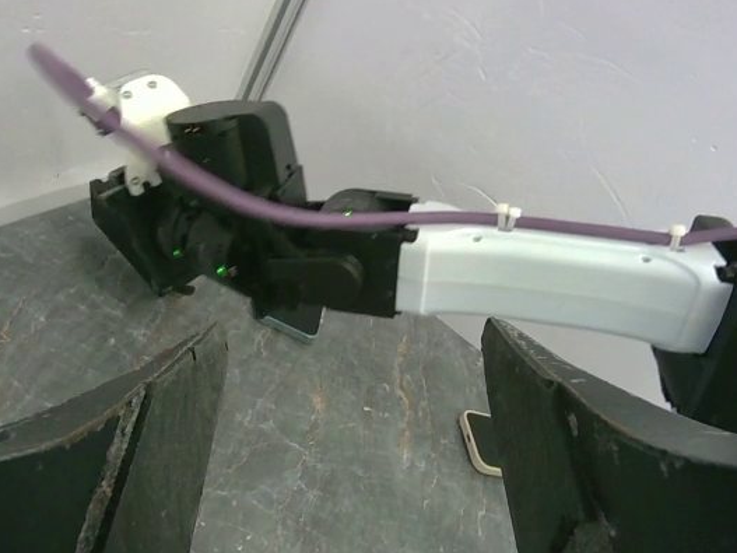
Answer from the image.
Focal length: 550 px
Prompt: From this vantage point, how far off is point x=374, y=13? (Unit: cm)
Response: about 69.8 centimetres

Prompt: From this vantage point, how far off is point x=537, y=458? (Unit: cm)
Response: about 10.5 centimetres

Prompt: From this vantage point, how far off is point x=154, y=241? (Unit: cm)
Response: about 40.1 centimetres

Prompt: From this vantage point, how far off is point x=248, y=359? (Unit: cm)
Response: about 54.5 centimetres

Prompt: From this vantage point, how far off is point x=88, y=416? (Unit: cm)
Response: about 8.4 centimetres

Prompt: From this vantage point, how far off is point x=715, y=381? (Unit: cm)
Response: about 29.9 centimetres

